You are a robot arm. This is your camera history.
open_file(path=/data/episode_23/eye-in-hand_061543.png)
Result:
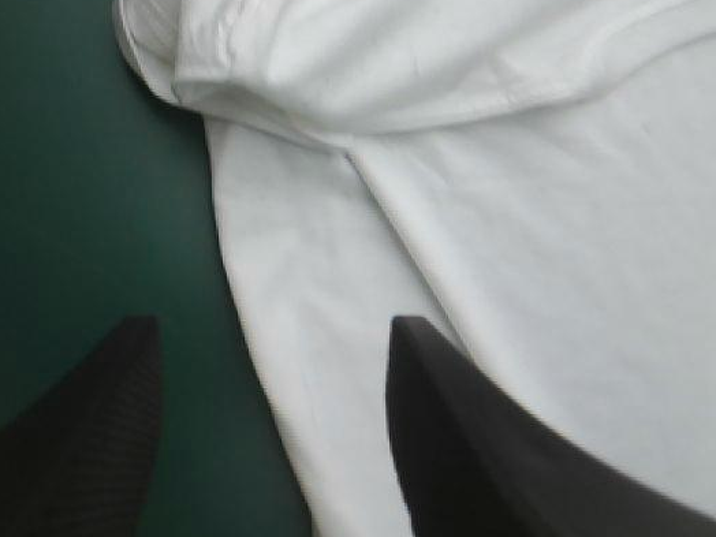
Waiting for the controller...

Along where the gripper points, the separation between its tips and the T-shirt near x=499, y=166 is 18.5 centimeters.
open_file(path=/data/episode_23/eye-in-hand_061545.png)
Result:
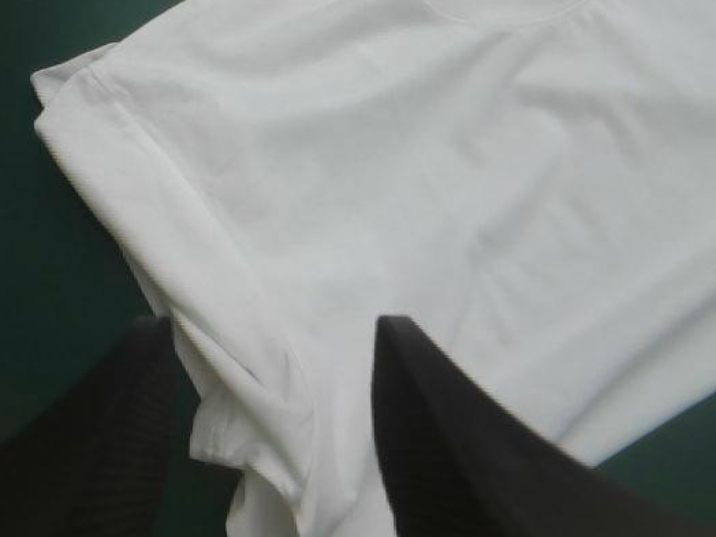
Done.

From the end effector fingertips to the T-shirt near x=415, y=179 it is 23.6 centimeters.
